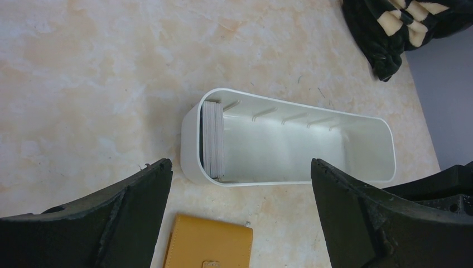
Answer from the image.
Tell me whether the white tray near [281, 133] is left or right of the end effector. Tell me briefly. Right for the white tray.
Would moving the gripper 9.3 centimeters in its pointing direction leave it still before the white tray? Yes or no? yes
